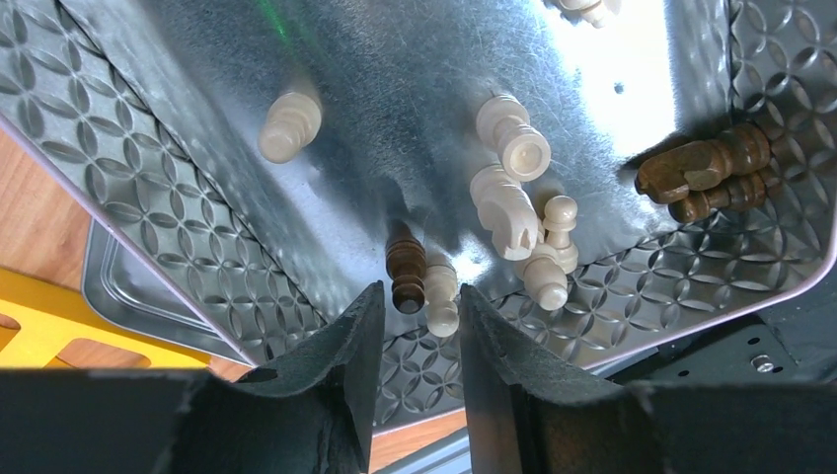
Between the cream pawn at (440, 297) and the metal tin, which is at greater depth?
The cream pawn sits farther back.
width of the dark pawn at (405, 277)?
Best guess: 0.5 inches.
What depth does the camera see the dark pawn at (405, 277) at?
Somewhere near 6.0 inches.
